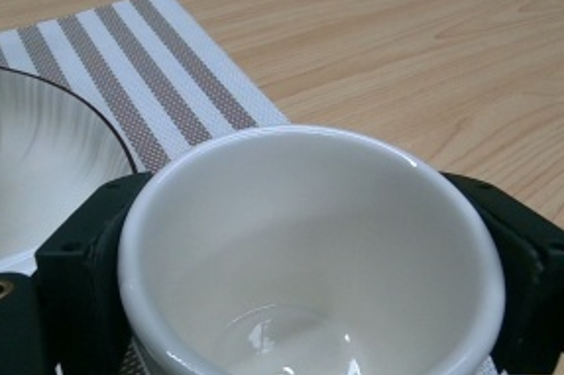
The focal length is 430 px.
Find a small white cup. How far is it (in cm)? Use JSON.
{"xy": [311, 283], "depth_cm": 12.0}
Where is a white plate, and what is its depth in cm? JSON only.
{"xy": [63, 150], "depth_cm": 16.8}
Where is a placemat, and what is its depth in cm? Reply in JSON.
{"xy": [130, 53], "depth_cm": 23.5}
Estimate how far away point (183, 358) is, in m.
0.063
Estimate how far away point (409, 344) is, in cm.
9.7
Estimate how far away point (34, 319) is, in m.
0.064
